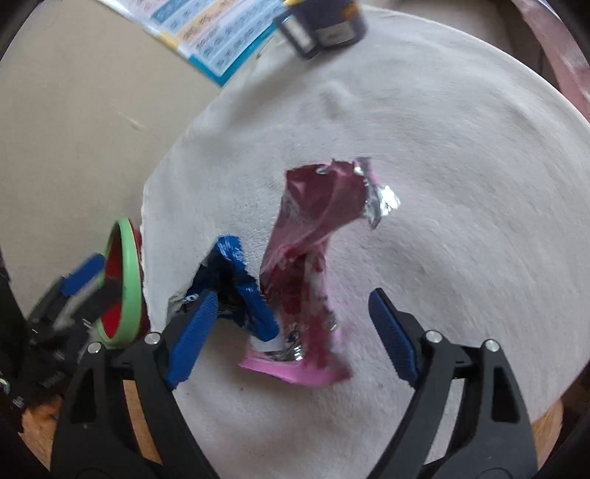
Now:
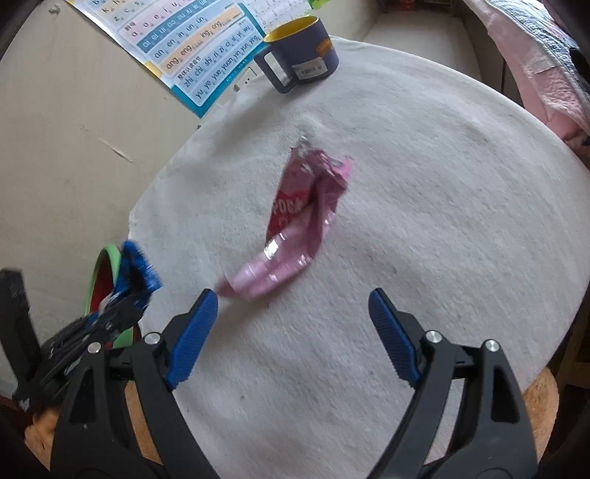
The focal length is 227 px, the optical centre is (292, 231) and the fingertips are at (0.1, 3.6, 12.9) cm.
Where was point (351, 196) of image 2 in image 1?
[380, 176]
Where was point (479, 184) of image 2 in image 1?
[526, 179]
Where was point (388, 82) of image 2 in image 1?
[425, 53]
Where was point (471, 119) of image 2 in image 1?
[517, 103]
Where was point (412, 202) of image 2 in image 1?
[450, 190]
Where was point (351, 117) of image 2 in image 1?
[383, 87]
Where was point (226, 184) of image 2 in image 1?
[241, 156]
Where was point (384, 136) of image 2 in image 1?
[420, 110]
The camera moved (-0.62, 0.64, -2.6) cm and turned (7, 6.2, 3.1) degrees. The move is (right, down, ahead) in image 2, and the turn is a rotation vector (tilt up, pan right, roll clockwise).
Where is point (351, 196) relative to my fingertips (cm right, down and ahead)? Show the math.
Same point in image 1: (380, 176)
Lens distortion: small
Without the rotation = (380, 176) rotated by (-7, -6.2, -3.1) degrees = (349, 202)
Shift in y = 202 − 196 = 6 px, too small to triangulate
Depth ≈ 17.9 cm
Right of the camera ≈ 4.8 cm
Down from the camera ≈ -2.8 cm
From the fingertips = (right, down, depth) − fingertips = (4.8, -2.8, 17.9) − (0.1, 3.6, 12.9) = (4.7, -6.4, 5.0) cm
Is that point where the fingertips would close? no
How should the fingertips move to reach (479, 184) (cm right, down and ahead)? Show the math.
Same point in image 1: (526, 179)
Lens distortion: too large to triangulate
Depth ≈ 13.0 cm
Right of the camera ≈ 14.6 cm
Down from the camera ≈ -3.6 cm
From the fingertips = (right, down, depth) − fingertips = (14.6, -3.6, 13.0) − (0.1, 3.6, 12.9) = (14.5, -7.2, 0.1) cm
Is that point where the fingertips would close? no
